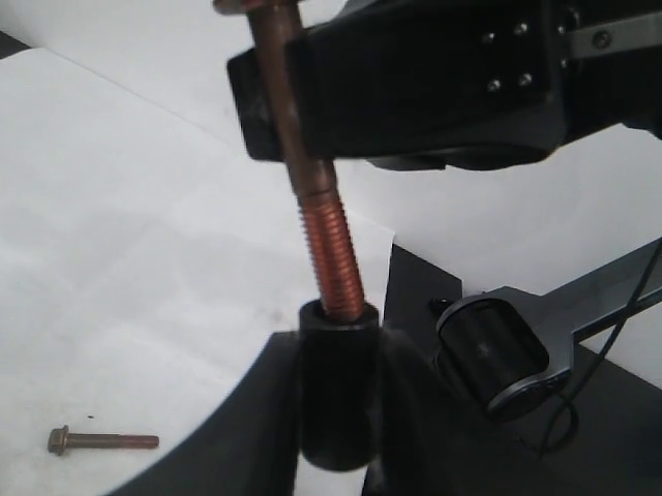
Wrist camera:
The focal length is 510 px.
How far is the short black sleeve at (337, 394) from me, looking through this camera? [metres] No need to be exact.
0.11 m
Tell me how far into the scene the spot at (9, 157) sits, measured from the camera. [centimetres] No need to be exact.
53 cm
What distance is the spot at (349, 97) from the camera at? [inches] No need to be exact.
4 in
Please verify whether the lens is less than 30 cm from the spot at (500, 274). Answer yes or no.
no
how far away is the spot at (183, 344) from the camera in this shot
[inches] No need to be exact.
18 in
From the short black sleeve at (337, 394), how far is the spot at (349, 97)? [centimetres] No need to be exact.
6 cm
